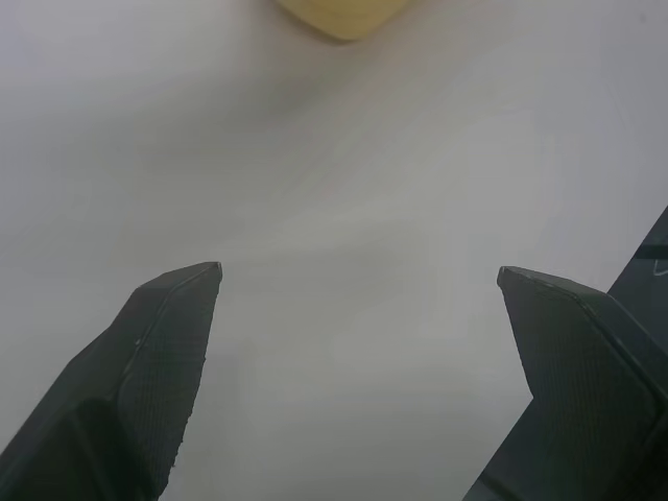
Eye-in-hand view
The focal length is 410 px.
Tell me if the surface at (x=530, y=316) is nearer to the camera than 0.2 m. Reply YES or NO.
YES

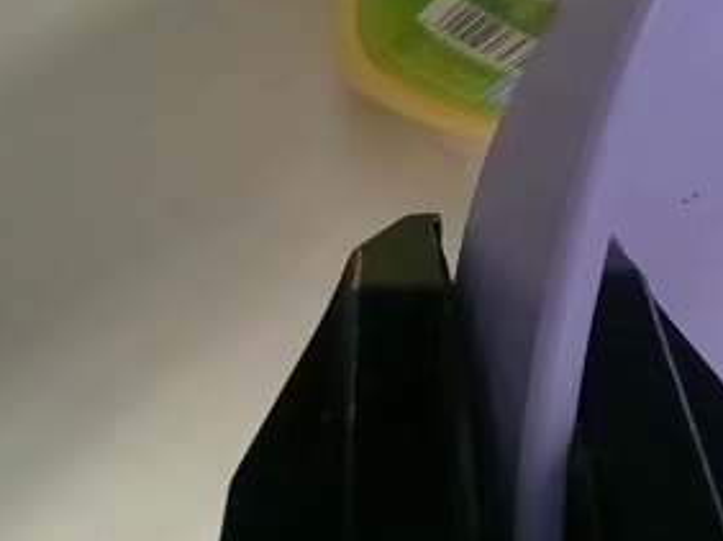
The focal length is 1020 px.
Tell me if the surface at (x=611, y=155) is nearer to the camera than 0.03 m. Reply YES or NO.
NO

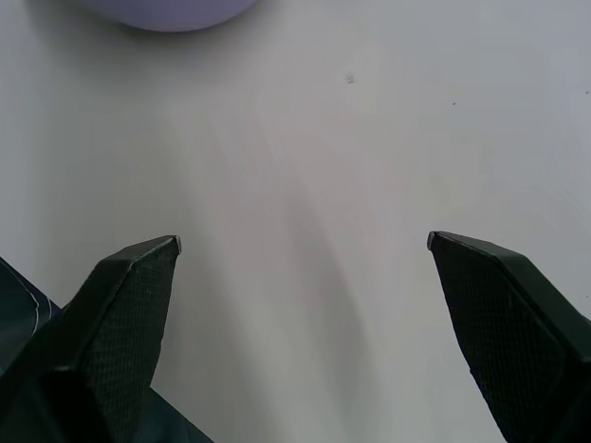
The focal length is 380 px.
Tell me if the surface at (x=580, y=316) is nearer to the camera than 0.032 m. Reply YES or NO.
NO

